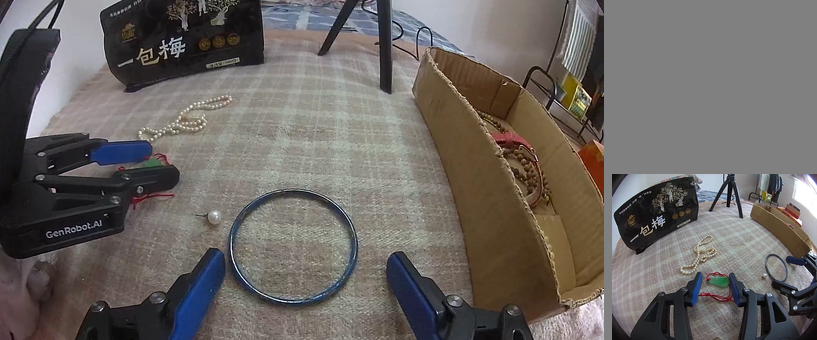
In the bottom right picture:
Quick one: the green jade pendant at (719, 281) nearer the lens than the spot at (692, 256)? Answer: Yes.
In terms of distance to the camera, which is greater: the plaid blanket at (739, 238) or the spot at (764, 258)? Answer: plaid blanket at (739, 238)
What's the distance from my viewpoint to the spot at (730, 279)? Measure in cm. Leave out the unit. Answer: 10.3
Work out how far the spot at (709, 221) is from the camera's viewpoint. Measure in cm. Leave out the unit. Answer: 22.9
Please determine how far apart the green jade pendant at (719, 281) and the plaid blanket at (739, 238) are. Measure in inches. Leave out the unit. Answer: 4.7
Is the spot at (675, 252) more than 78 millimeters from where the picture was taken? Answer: Yes.
